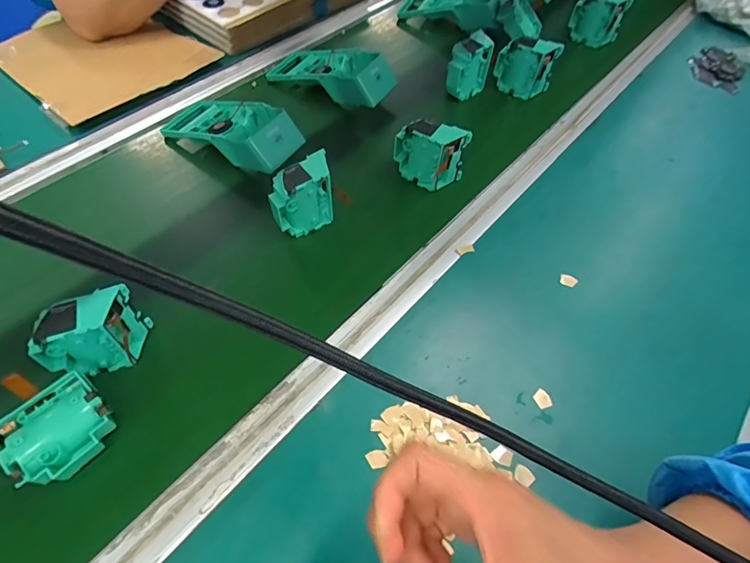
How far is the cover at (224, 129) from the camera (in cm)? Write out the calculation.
Edges: (161, 129), (305, 141)
True size ≈ 18.7 cm
Size in pixels = √((305 − 161)² + (141 − 129)²) = 144 px
Focal length ≈ 450 px
Depth = focal length × true size ÷ size in pixels = 450 × 18.7 ÷ 144 = 58.4 cm
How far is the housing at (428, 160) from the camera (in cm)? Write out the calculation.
Edges: (394, 139), (471, 139)
True size ≈ 9.5 cm
Size in pixels = 471 − 394 = 77 px
Depth = focal length × true size ÷ size in pixels = 450 × 9.5 ÷ 77 = 55.5 cm
